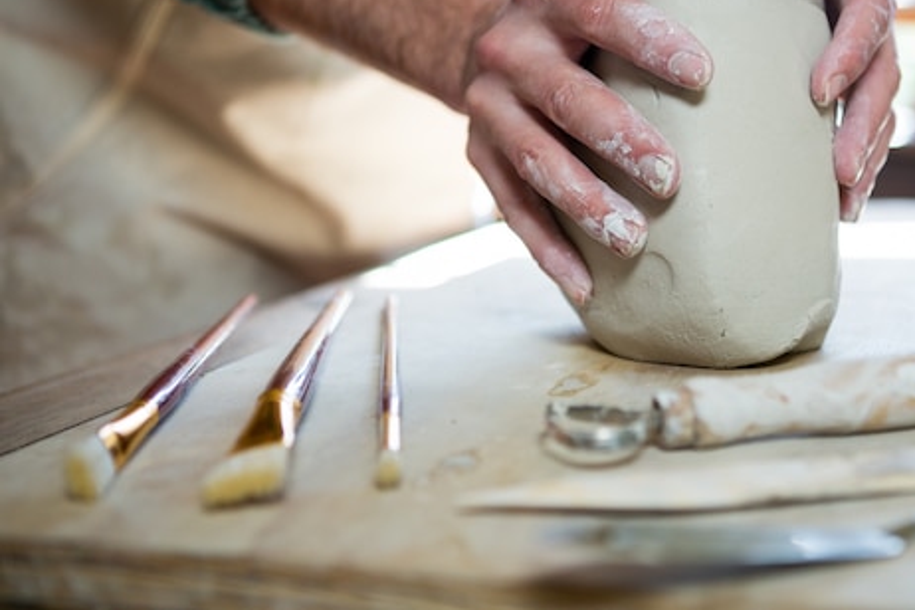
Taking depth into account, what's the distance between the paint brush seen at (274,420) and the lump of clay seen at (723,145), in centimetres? 21 cm or so.
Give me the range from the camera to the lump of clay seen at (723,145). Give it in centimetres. 71 cm or so.
